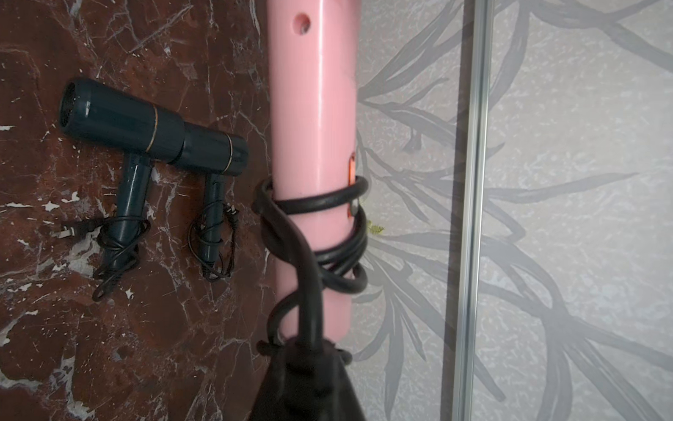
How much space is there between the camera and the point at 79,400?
32.1 cm

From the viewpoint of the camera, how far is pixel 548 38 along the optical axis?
530mm

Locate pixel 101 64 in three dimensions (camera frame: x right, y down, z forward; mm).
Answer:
(-291, -168, 312)

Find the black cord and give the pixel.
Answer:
[337, 250]

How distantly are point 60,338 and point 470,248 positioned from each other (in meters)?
0.617

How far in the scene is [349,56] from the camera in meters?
0.100

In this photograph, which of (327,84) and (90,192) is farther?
(90,192)

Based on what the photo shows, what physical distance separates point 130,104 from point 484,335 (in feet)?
2.176

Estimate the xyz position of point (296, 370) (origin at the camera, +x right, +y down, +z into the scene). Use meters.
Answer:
(-0.011, 0.039, 0.076)

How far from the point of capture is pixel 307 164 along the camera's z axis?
0.102 metres

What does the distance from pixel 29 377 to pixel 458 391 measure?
2.080 feet

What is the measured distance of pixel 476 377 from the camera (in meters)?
0.579

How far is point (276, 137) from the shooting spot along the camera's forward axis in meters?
0.106

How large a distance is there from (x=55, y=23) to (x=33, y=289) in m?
0.274

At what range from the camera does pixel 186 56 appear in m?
0.412

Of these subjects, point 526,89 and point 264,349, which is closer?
point 264,349

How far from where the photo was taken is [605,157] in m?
0.502

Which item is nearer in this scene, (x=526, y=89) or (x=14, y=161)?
(x=14, y=161)
